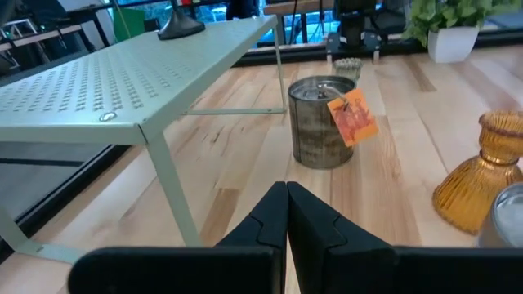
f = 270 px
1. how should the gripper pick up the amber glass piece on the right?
Grip it gently around its narrow waist and lift slowly, since glass can crack or slip.
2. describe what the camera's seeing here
A gripper points over a light wood tabletop with a pale perforated metal stand on the left, a dark metallic container with an orange tag in the middle, and amber glassware and a potted plant to the right.
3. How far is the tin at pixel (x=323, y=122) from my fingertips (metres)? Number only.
0.187
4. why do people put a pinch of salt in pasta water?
It seasons the pasta from the inside as it cooks.
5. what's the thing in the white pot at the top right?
It's a leafy green plant.
